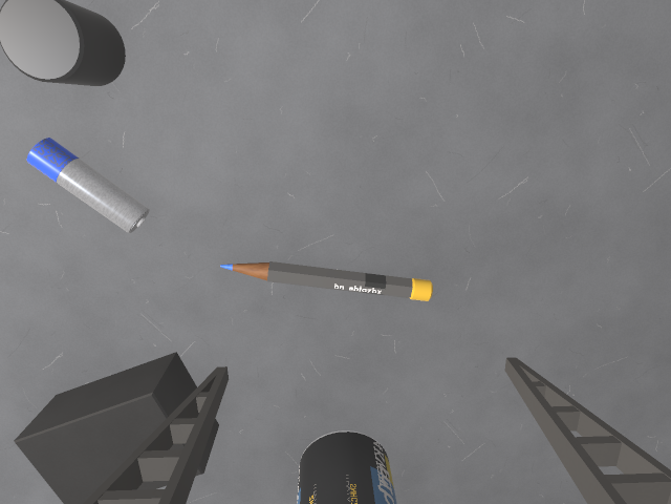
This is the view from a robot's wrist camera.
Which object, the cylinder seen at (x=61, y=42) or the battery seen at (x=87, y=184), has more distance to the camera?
The battery.
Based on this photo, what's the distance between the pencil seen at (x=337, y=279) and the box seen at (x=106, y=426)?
0.128 meters.
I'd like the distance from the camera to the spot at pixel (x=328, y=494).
0.205 meters.
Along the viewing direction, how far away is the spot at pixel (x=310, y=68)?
0.183 meters.
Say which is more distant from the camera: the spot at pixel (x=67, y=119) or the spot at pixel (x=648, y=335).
The spot at pixel (x=648, y=335).
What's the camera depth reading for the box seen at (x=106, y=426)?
0.198 meters.
